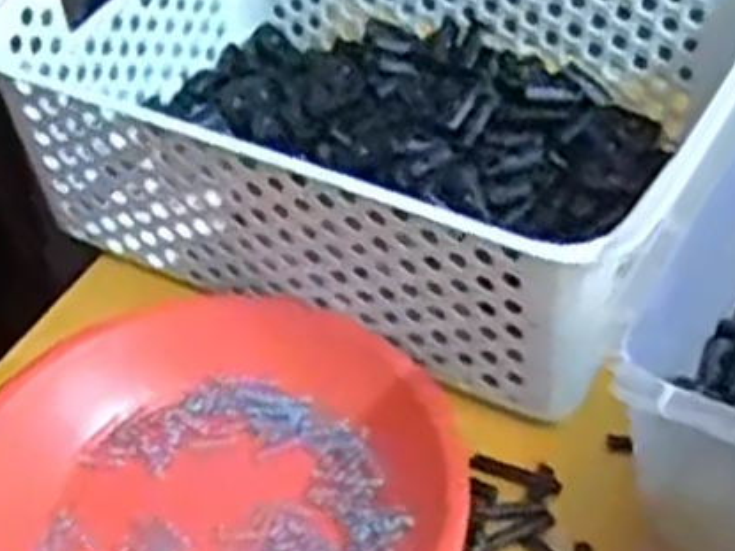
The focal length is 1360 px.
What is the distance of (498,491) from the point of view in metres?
0.54

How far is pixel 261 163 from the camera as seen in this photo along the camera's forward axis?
0.53 metres

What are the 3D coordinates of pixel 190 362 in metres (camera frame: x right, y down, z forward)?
(-0.074, 0.036, 0.572)

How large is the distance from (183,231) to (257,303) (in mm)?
46

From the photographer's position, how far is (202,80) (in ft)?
2.39

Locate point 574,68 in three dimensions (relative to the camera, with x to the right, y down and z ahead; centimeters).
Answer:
(9.9, -9.9, 65.2)

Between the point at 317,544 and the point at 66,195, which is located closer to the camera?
the point at 317,544

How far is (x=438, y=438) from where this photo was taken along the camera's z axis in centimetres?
52.6

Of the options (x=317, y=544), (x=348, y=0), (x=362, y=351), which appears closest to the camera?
(x=317, y=544)

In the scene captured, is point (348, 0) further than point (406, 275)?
Yes

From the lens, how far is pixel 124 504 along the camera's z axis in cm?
53.4

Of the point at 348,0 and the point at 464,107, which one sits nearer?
the point at 464,107

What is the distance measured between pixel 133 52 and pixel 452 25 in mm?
160

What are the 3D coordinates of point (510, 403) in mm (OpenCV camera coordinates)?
(58, 52, 553)

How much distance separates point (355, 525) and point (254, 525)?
39 millimetres

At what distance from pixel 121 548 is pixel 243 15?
32.6 cm

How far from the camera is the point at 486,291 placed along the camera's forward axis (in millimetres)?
511

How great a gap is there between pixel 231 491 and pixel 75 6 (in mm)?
247

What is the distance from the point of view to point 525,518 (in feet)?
1.70

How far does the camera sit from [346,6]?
0.71 m

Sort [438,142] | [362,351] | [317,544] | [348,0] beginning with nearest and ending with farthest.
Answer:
1. [317,544]
2. [362,351]
3. [438,142]
4. [348,0]

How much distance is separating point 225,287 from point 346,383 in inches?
2.81

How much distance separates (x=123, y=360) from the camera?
1.866ft
